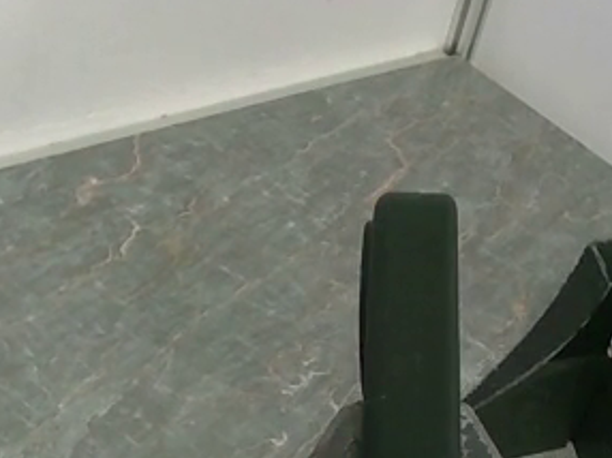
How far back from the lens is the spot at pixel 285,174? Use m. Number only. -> 0.762
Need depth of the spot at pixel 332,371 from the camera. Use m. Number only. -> 0.590
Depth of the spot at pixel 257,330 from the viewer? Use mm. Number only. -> 610
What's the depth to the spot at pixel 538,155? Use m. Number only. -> 0.863
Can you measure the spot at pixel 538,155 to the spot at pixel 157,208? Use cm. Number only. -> 40.0
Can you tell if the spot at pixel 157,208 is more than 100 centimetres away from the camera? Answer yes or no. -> no
